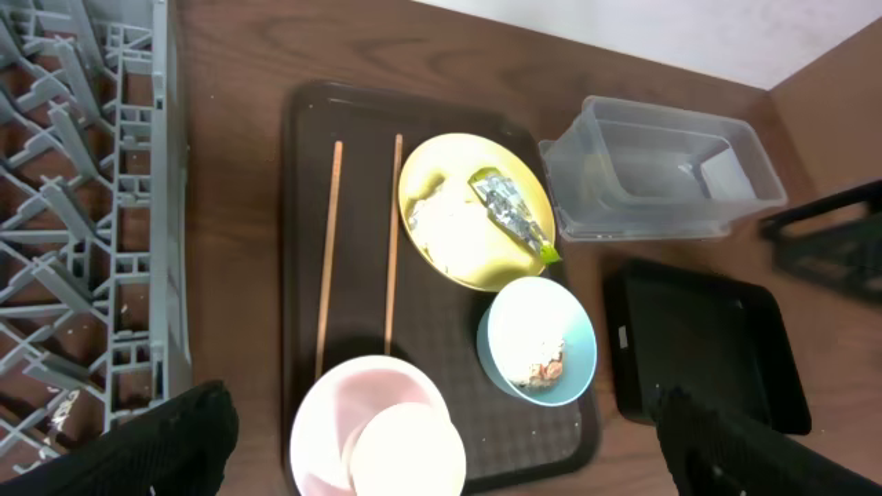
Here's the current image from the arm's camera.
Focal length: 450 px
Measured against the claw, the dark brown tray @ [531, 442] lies right.
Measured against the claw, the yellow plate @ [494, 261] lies right.
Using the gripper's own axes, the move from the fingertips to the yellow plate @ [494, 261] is 0.052 meters right, 0.149 meters down and 0.351 meters forward.
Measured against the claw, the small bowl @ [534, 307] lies right.
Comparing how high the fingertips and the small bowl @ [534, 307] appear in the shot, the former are lower.
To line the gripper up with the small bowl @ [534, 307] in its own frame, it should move 0.092 meters right and 0.184 meters down.
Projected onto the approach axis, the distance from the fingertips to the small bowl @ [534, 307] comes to 0.315 meters.
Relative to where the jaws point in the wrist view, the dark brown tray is 0.278 meters down.
